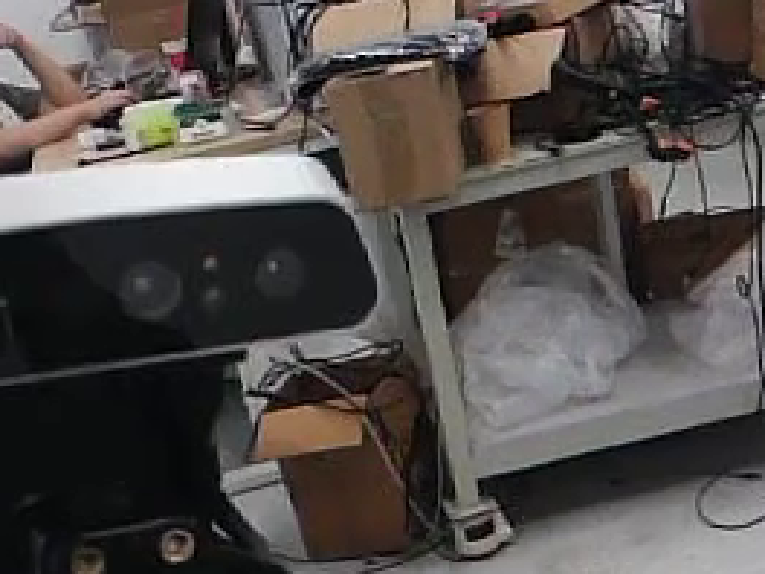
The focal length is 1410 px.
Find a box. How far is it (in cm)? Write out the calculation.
Position in the image: (398, 111)
Edges: (386, 67), (414, 200)
Size in the image = sqrt((414 - 386)^2 + (200 - 67)^2) = 136 px
Real size: about 20.2 cm
Distance = focal length * real size / size in the image = 1410 * 20.2 / 136 = 209.4 cm
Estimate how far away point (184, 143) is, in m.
2.838
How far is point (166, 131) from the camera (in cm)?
299.8
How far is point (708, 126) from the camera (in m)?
2.357
